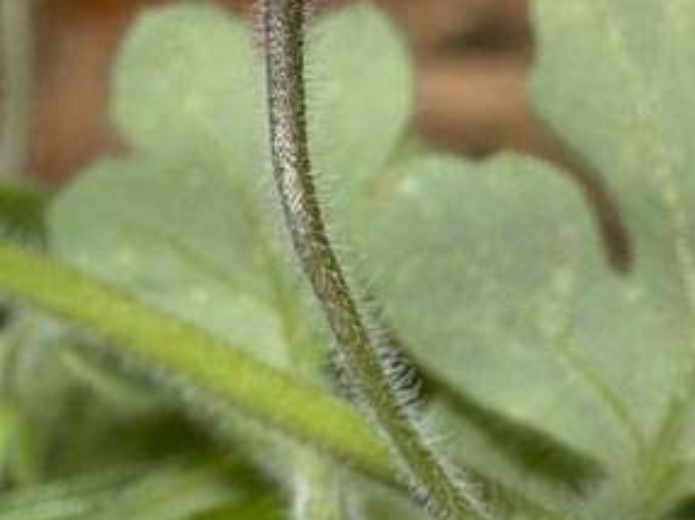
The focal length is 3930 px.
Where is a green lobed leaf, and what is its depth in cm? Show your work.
Position in the image: (219, 168)
Edge pixels: (142, 295), (351, 8)
Span in pixels = sqrt((351 - 142)^2 + (295 - 8)^2) = 355 px
True span ≈ 1.4 cm
Depth = focal length * true span / span in pixels = 3930 * 1.4 / 355 = 15.5 cm
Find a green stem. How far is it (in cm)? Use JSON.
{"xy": [319, 239], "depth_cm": 12.0}
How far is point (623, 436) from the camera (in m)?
0.144
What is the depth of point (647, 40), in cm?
14.3
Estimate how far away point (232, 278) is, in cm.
15.2
